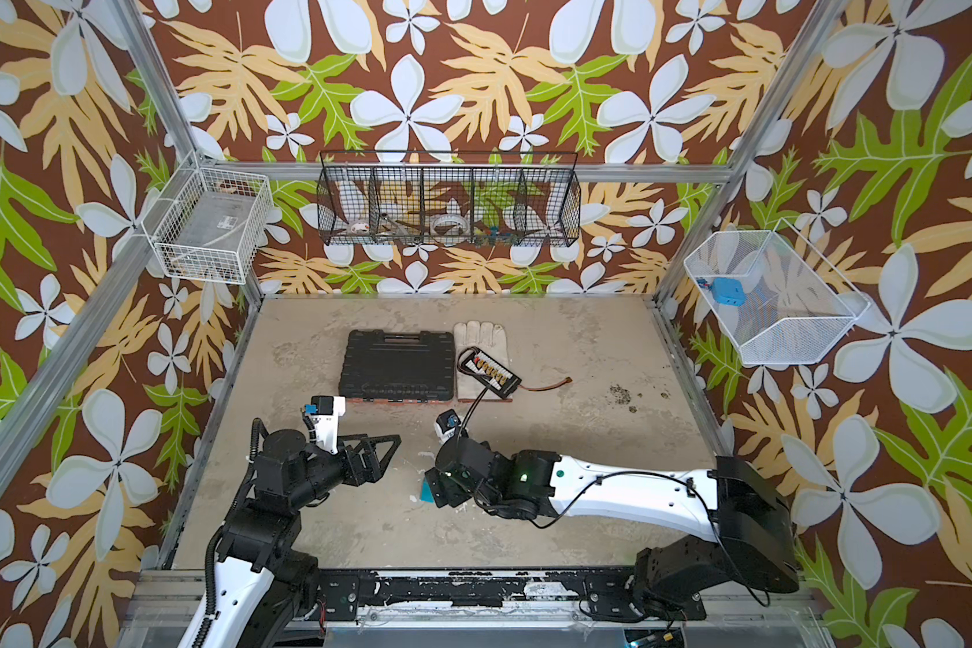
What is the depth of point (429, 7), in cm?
72.6
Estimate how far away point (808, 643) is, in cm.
72.1
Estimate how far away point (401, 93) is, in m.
0.834
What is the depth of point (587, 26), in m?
0.749
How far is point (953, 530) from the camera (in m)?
0.540
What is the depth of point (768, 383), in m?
0.861
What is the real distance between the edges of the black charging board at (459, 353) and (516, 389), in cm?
16.7
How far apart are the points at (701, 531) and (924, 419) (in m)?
0.415
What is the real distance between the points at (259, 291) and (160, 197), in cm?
44.9
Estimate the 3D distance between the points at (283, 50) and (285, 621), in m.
0.961
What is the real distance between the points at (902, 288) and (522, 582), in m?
0.746
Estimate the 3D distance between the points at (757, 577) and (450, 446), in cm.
36.8
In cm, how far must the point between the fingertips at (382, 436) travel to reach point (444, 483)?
13.6
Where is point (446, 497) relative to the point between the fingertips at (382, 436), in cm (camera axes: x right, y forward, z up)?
11.0, -5.5, -8.7
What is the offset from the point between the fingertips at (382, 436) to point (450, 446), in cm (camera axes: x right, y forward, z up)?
11.4, -13.1, 1.6
